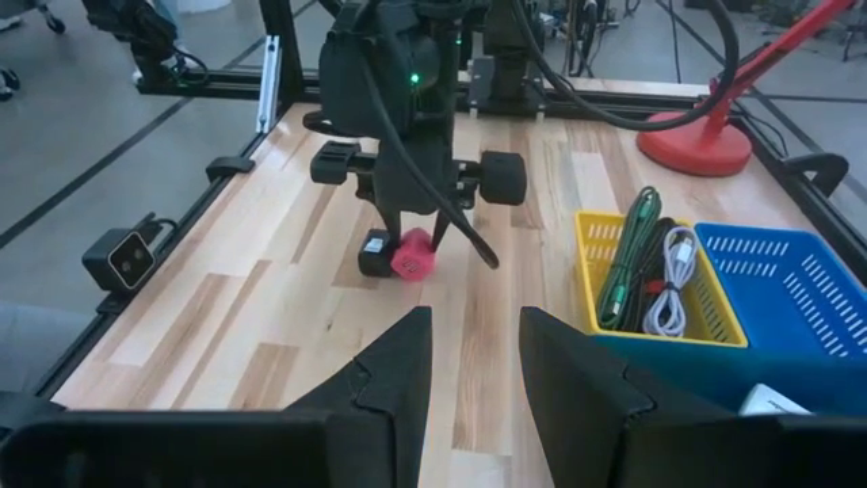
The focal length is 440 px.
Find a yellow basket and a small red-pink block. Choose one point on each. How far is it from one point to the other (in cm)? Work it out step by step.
Yellow basket: pixel (714, 330), depth ≈ 35.2 cm
Small red-pink block: pixel (413, 259), depth ≈ 42.4 cm
Offset in the image plane ≈ 25.1 cm
Depth offset = 42.4 − 35.2 = 7.2 cm
Distance = √(offset in the image plane² + depth offset²) = √(25.1² + 7.2²) = 26.1 cm
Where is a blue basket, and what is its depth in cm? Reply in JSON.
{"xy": [795, 297], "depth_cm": 41.9}
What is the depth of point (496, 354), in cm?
37.9
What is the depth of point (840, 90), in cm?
309.7
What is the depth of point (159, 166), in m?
2.128
